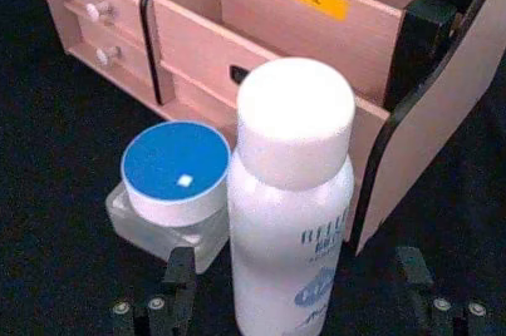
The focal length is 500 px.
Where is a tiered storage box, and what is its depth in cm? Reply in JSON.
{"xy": [289, 19], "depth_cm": 30.4}
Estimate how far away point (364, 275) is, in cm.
26.0
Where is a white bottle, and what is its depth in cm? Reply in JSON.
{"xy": [291, 206], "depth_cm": 15.4}
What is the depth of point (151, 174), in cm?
23.7
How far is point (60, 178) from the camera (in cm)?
30.1
